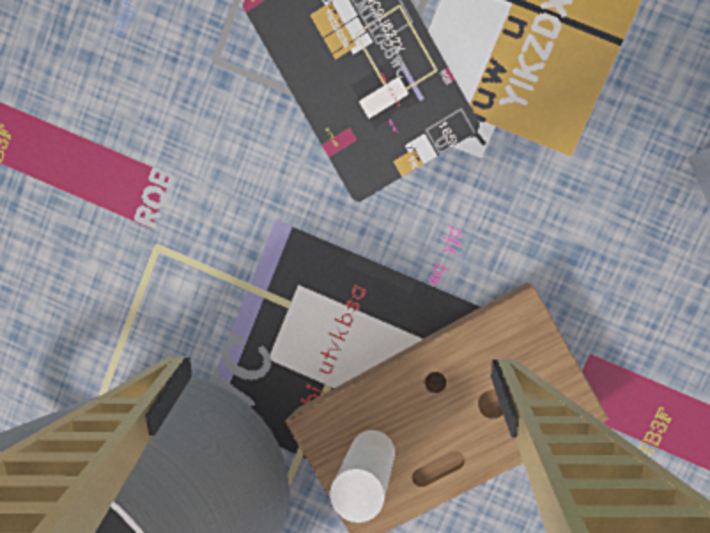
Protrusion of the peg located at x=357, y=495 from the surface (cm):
3.9
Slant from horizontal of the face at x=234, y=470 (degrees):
89
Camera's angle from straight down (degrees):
8
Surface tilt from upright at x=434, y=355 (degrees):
89
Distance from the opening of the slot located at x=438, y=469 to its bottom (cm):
0.5
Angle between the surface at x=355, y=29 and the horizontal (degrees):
0
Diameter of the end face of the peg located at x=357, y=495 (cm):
1.6
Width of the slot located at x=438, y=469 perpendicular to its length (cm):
0.7
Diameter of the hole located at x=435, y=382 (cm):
0.8
